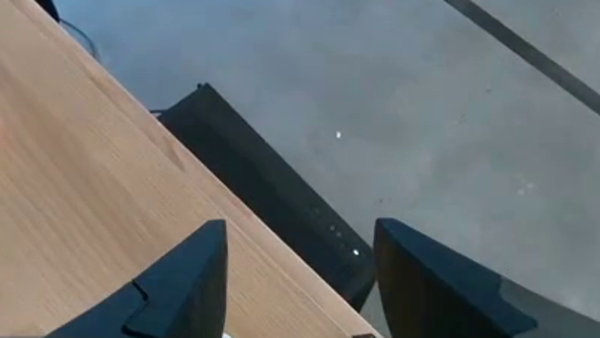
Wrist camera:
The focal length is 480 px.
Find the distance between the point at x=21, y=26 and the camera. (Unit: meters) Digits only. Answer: 0.30
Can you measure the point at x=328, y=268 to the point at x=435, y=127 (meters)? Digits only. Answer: 0.91
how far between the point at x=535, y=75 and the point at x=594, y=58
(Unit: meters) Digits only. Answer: 0.27
